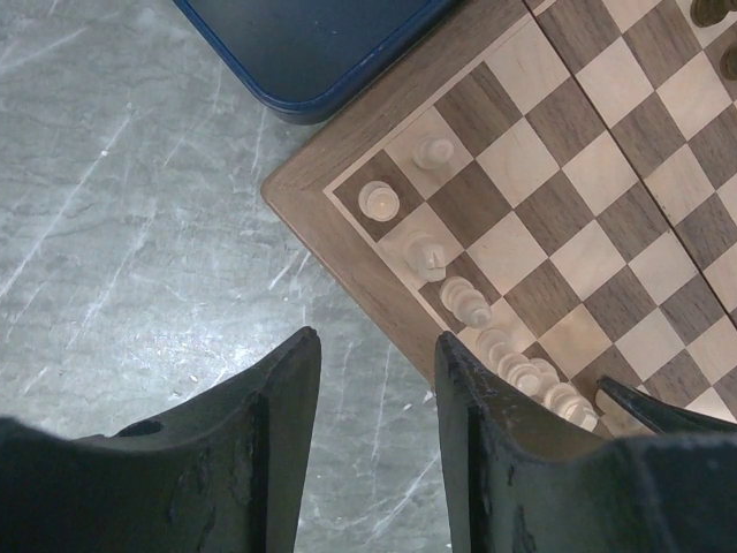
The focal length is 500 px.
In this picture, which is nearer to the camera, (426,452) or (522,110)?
(522,110)

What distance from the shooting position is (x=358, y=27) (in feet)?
0.63

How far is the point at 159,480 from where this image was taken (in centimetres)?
5.1

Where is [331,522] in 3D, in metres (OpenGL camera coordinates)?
(-0.021, -0.144, -0.290)

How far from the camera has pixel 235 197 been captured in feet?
0.81

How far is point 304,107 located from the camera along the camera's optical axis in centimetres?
18.7

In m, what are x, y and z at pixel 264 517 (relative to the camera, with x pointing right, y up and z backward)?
(-0.018, -0.041, -0.085)

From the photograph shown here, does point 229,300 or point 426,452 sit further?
point 426,452

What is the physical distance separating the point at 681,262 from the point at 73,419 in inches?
12.79

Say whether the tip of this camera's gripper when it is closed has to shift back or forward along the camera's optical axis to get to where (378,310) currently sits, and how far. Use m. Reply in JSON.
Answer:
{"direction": "forward", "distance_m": 0.090}

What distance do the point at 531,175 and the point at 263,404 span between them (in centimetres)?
18.4

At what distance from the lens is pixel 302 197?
0.23 metres

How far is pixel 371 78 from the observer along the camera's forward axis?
21.3 centimetres

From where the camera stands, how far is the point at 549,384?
0.25 meters

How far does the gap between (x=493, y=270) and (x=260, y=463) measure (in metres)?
0.18

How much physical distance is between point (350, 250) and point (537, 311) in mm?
98

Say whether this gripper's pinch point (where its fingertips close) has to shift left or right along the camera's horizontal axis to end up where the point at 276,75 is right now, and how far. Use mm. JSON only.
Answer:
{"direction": "left", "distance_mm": 35}

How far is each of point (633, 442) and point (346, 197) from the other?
0.20m

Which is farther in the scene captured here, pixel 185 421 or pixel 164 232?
pixel 164 232

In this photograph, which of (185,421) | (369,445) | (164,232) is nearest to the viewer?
(185,421)

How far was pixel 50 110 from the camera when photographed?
233mm

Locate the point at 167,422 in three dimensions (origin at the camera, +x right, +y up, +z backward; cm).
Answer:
(-3.2, -2.3, -8.1)

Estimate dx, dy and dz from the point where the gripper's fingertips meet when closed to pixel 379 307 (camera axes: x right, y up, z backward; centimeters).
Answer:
(0.3, 0.4, -9.0)

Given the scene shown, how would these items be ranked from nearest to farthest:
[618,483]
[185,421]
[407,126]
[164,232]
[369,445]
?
[618,483]
[185,421]
[407,126]
[164,232]
[369,445]

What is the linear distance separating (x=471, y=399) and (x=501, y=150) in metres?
0.16

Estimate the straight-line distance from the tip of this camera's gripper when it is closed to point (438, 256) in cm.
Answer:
8.9

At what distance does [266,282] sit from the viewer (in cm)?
25.7
